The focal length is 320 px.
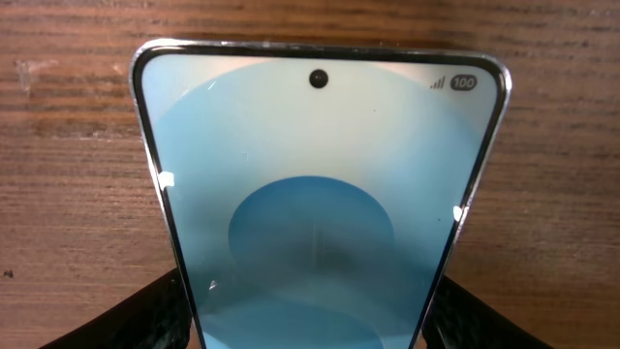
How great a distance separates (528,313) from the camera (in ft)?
0.361

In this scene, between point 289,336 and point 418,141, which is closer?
point 418,141

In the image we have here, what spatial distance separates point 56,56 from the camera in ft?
0.219

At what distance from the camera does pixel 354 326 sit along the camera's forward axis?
93 millimetres

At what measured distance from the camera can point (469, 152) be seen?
6.6 cm

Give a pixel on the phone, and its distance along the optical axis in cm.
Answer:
[320, 174], 6.9 cm

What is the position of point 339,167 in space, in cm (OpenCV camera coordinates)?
(0.6, -0.2, 6.8)

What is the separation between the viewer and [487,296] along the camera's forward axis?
0.345ft

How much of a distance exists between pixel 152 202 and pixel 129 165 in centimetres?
1.2

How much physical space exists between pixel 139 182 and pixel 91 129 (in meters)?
0.017

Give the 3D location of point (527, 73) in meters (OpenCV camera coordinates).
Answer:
(0.048, -0.022, 0.068)

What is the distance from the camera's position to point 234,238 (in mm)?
78

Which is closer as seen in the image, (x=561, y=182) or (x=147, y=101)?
(x=147, y=101)

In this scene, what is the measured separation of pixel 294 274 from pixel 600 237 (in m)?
0.091

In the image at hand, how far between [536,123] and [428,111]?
0.033 m

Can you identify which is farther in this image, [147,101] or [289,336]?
[289,336]

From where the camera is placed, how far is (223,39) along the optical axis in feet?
0.211

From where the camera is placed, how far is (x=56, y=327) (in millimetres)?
115
